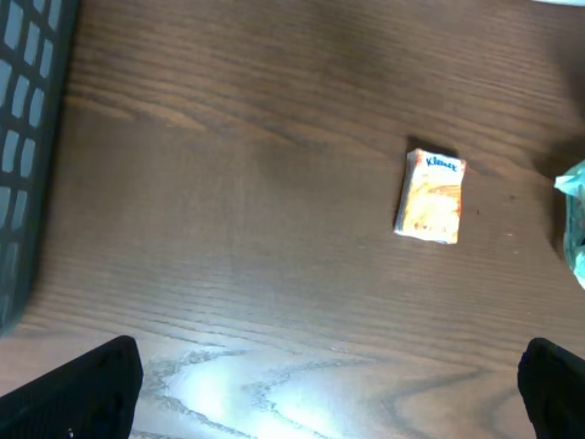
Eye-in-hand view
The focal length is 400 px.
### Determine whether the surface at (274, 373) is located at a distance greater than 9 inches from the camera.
Yes.

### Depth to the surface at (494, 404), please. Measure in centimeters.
Around 34.7 centimeters.

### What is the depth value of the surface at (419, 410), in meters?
Around 0.344 meters.

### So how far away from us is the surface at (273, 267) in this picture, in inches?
Around 13.6 inches.

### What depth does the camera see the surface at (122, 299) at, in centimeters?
Around 34.0 centimeters.

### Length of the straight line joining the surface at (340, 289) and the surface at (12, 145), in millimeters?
Around 260 millimeters.

